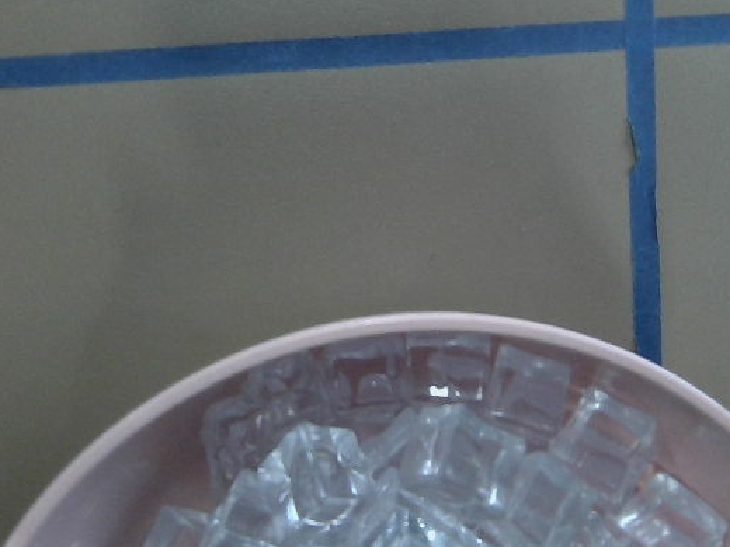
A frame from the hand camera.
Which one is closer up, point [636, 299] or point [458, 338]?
Point [458, 338] is nearer.
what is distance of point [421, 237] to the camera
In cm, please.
Point [421, 237] sits about 22.3 cm away.
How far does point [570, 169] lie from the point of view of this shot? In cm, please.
Close to 22.2 cm.
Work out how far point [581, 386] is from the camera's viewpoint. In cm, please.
17.4 cm from the camera.
